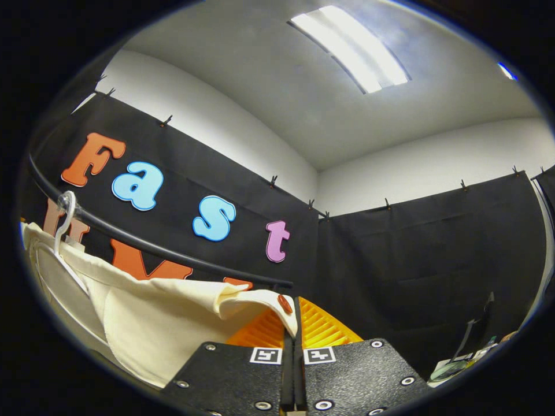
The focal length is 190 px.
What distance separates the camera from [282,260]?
1.098m

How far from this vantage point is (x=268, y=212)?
1.157m

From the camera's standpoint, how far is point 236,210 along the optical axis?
996 millimetres

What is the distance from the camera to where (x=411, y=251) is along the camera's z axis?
91.9 centimetres

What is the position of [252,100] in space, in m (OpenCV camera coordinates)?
(-0.375, -1.680, 2.138)

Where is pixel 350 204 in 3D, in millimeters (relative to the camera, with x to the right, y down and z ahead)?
(897, -56, 2162)

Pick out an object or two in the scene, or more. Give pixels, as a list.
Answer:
- red button [284,303]
- ceiling light [347,52]

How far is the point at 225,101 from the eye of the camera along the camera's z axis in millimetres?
2006

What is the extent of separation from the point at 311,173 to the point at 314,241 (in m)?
1.887

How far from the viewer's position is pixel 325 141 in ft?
8.222

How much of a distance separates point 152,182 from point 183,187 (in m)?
0.166

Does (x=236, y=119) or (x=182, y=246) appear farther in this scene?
(x=236, y=119)

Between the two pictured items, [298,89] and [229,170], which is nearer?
[229,170]

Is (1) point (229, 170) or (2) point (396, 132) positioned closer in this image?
(1) point (229, 170)

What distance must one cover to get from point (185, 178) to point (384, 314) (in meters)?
1.407

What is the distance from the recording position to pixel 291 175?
8.525ft

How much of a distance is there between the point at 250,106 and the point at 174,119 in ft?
3.774

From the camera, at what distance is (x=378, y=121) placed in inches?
74.52
